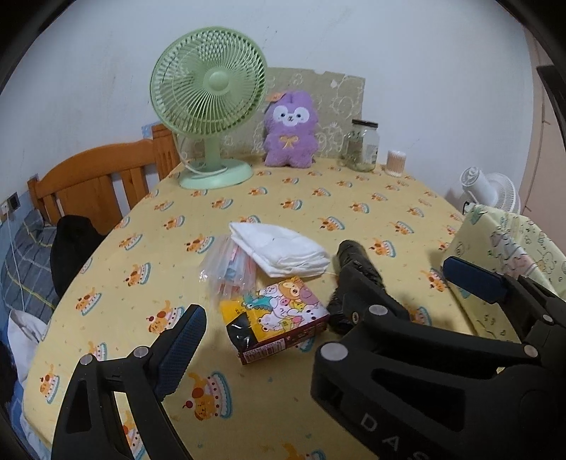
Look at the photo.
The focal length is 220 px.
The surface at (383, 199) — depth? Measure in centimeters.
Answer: 39.1 cm
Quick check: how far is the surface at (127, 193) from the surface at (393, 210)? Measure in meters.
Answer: 0.793 m
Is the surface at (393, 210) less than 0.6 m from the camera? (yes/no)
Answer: yes
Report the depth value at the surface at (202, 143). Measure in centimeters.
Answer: 56.7 cm
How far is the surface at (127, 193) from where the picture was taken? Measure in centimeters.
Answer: 59.9 cm
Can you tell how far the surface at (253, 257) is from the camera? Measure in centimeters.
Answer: 18.9 cm
